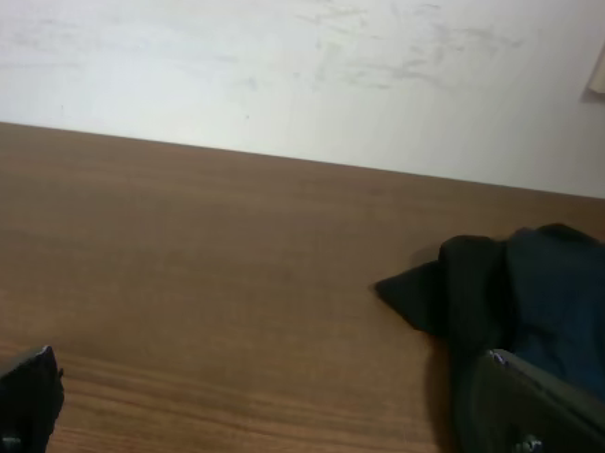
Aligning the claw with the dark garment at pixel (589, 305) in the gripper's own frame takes 221 mm right and 116 mm down.
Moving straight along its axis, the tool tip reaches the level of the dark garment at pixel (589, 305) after 178 mm.
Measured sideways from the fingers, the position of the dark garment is 221 mm right.
